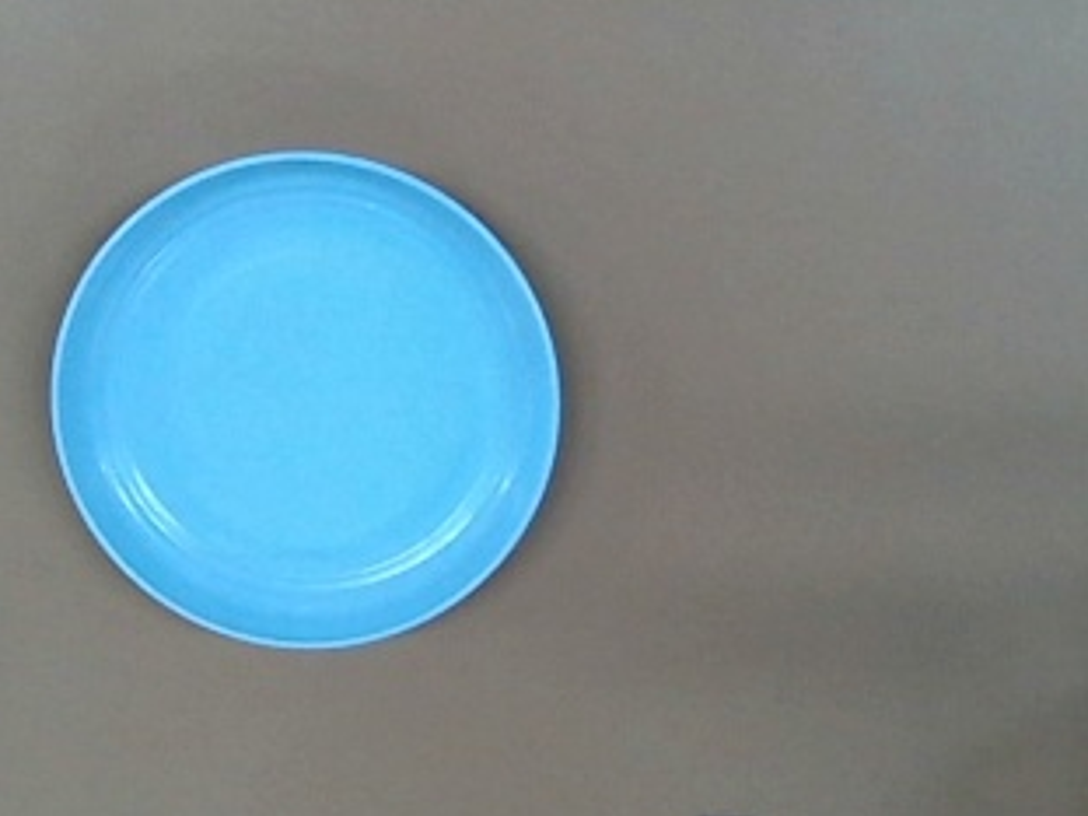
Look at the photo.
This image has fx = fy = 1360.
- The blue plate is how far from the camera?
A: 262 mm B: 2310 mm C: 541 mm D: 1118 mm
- C
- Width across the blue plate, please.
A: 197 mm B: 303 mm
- A
